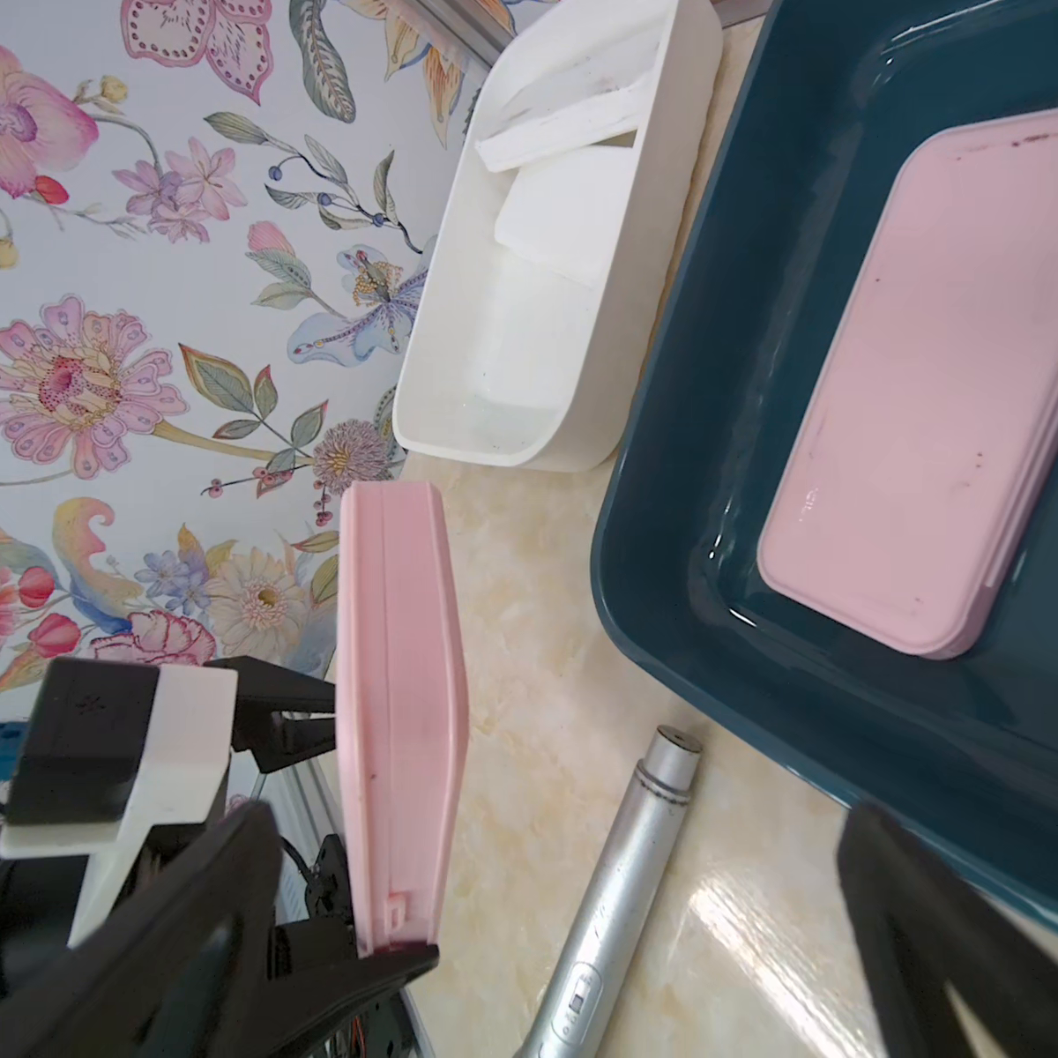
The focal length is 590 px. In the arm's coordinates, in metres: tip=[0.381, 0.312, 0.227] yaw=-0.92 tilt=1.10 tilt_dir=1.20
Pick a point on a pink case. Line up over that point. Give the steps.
Pink case: at (1024, 200)
Spot straight below the gripper: (949, 806)
Gap right in the picture ~ 0.080 m
Gap up in the picture ~ 0.194 m
Picture right, in the arm's axes = (cos(yaw), sin(yaw)) = (cos(-0.92), sin(-0.92)) = (0.606, -0.796)
Picture up, in the arm's axes = (-sin(yaw), cos(yaw)) = (0.796, 0.606)
Move = gap right * picture right + gap up * picture up = 0.080 * (0.606, -0.796) + 0.194 * (0.796, 0.606) = (0.203, 0.054) m
New position = tip + move = (0.381, 0.312) + (0.203, 0.054) = (0.584, 0.366) m
Distance to move = sqrt(0.203**2 + 0.054**2) = 0.210 m
Already lined up (within 0.02 m)? 0.210 >= 0.02, so no
